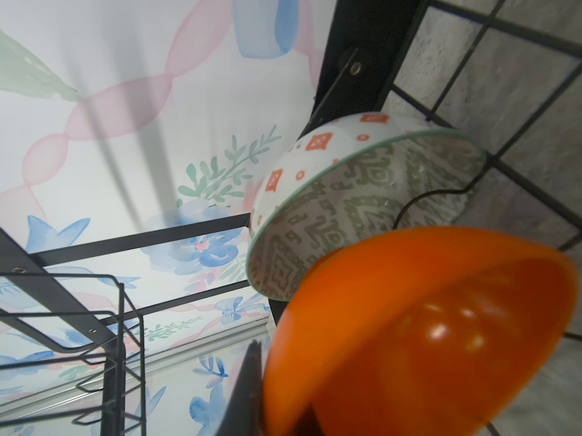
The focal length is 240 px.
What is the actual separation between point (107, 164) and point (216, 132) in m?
0.10

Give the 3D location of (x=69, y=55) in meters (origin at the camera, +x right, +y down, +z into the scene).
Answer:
(-0.146, -0.101, 0.148)

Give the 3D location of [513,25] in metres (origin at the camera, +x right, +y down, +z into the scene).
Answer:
(0.080, -0.065, 0.097)

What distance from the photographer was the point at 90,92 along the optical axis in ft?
0.55

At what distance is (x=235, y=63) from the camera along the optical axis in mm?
192

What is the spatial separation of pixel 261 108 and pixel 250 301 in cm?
43.2

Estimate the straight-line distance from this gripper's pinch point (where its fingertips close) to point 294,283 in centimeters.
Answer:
6.6

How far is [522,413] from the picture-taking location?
137mm

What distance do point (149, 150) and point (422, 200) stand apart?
222 millimetres

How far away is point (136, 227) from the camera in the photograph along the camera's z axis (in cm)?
27.3

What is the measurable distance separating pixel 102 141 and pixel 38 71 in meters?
0.06

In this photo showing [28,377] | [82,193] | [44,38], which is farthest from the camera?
[28,377]

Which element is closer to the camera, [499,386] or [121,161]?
[499,386]

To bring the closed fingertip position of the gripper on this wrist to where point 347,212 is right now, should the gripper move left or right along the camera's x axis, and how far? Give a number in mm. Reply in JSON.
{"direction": "right", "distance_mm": 49}

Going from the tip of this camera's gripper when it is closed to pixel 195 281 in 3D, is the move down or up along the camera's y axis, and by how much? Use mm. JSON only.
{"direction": "down", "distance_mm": 52}

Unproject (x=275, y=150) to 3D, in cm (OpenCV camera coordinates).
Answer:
(-1.9, -6.9, 26.9)

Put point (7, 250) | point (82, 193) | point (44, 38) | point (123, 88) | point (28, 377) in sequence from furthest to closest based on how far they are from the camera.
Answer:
point (28, 377) → point (82, 193) → point (123, 88) → point (44, 38) → point (7, 250)

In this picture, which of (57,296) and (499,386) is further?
(57,296)

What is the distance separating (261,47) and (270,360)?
205mm

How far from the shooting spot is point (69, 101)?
0.17m

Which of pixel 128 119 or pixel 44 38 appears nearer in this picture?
pixel 44 38

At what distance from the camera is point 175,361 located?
0.58m

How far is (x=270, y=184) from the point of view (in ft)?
0.33

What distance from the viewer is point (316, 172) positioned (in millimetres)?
83

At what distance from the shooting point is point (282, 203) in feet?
0.29

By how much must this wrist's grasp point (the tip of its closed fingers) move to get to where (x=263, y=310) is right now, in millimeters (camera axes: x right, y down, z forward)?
(-64, 172, 527)
